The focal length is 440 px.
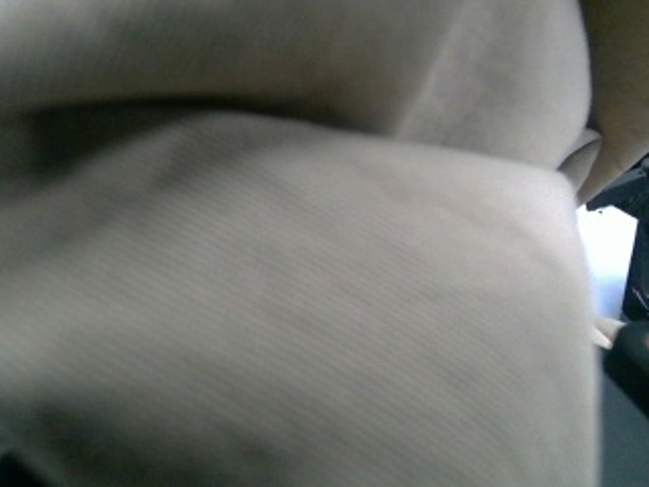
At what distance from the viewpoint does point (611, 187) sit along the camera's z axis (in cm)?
34.2

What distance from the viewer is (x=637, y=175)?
1.097 feet

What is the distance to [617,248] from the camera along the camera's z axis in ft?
1.51

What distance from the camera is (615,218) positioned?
0.49 metres

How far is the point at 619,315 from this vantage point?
1.350ft

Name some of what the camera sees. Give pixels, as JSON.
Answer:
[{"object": "tan cloth", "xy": [272, 252]}]
